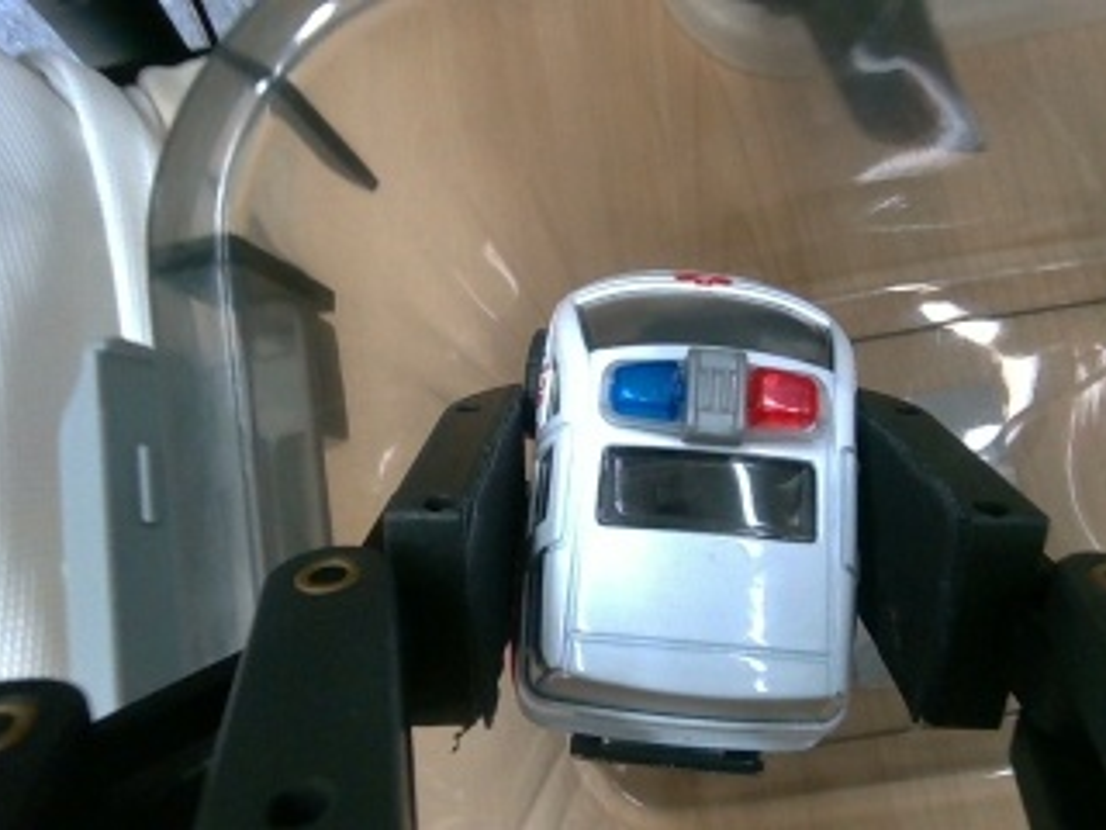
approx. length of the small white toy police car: 58 millimeters
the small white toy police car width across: 36 millimeters
